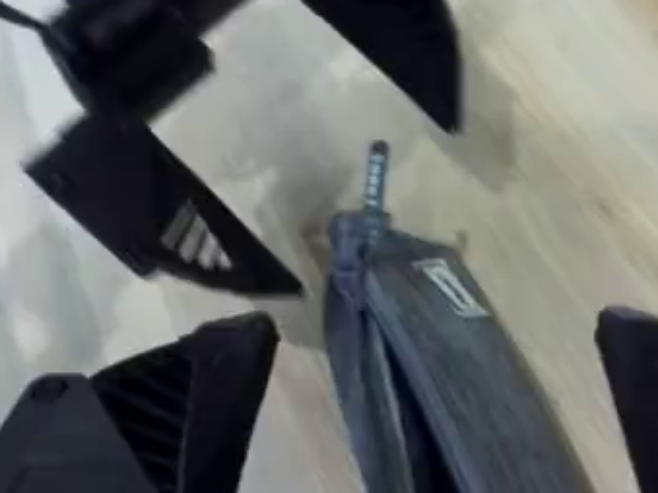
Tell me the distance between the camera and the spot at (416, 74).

From where the picture was taken, the spot at (416, 74) is about 30.5 cm away.

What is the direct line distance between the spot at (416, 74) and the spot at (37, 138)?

The segment joining the spot at (416, 74) and the spot at (37, 138) has a length of 31.8 cm.

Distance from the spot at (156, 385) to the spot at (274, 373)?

A straight line from the spot at (274, 373) to the spot at (156, 385) would be 23.2 cm long.

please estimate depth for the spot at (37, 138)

Along the camera's viewing axis, the spot at (37, 138) is 52.2 cm out.

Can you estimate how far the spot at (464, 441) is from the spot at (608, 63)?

Going straight from the spot at (608, 63) to the spot at (464, 441) covers 23.6 cm.

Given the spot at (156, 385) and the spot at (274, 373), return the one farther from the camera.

Of the two, the spot at (156, 385) and the spot at (274, 373), the farther is the spot at (274, 373).

